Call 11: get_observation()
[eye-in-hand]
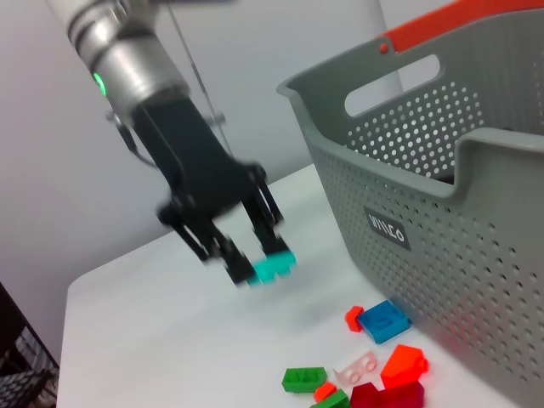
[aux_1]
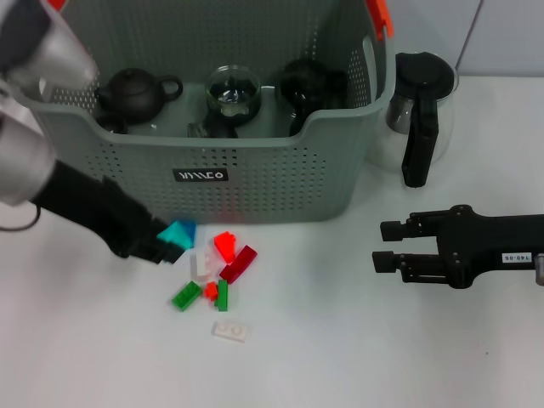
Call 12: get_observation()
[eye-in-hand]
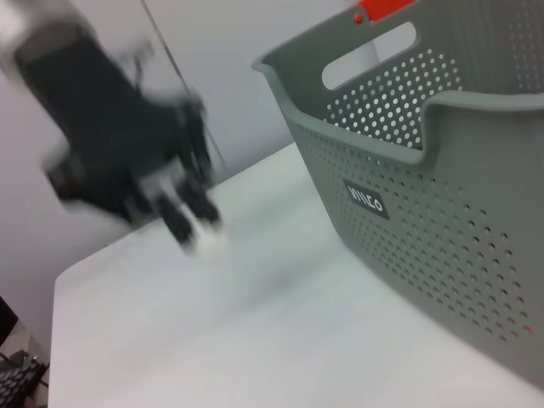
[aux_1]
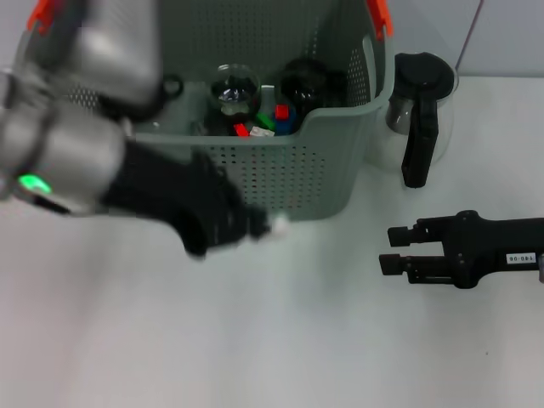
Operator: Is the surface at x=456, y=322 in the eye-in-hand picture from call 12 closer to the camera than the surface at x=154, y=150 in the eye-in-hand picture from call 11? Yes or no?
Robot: yes
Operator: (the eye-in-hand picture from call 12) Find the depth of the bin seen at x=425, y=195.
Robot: 264 millimetres
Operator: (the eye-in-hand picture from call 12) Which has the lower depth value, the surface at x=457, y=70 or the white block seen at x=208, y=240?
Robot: the surface at x=457, y=70
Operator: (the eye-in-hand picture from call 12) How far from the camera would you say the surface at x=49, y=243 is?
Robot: 755 millimetres
